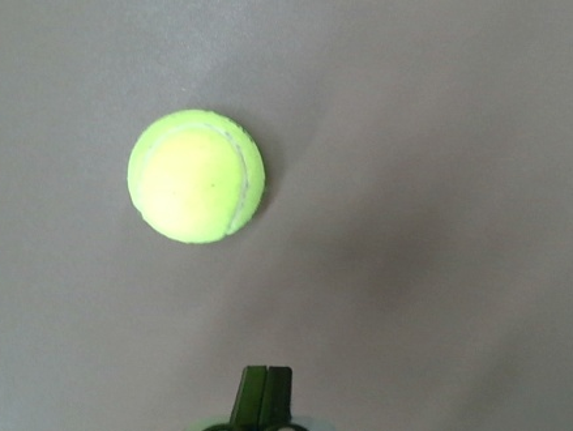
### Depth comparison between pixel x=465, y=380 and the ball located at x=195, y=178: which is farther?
pixel x=465, y=380

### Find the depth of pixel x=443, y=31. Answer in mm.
269 millimetres

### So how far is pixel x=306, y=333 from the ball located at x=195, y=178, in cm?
12.4 centimetres

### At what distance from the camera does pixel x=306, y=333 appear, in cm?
30.0 centimetres

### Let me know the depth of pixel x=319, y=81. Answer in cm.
27.2 centimetres

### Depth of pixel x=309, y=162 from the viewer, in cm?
28.0 centimetres

